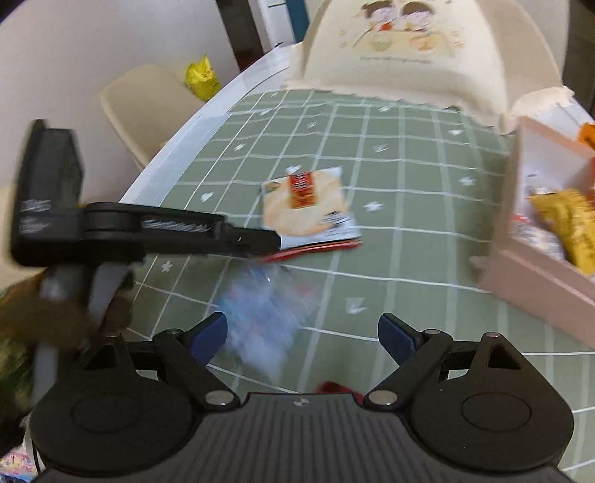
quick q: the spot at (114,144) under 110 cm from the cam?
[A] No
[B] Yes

A

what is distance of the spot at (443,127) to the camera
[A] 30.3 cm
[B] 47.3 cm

A

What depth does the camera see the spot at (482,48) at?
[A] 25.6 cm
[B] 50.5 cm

A

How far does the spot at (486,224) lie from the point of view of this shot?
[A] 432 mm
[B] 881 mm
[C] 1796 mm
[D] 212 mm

D

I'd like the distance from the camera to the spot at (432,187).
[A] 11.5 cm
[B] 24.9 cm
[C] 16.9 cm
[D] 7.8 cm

B

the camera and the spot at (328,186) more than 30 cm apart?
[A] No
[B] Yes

A

